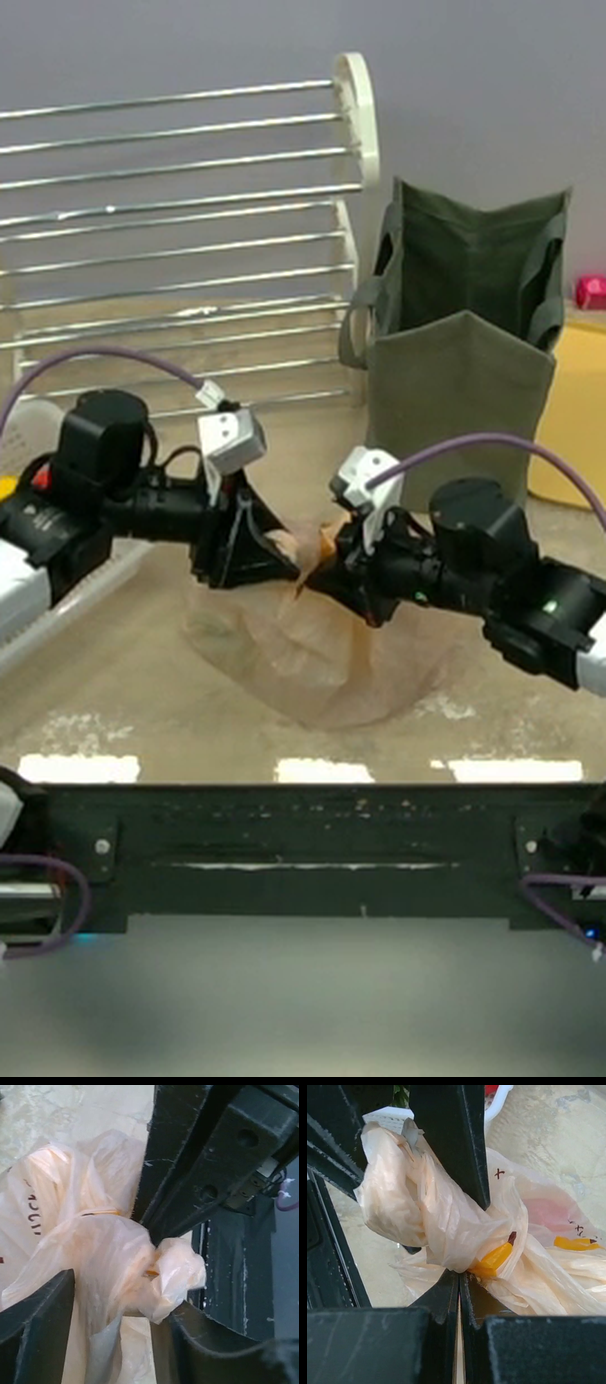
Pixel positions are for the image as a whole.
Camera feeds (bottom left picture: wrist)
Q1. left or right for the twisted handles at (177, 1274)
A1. Right.

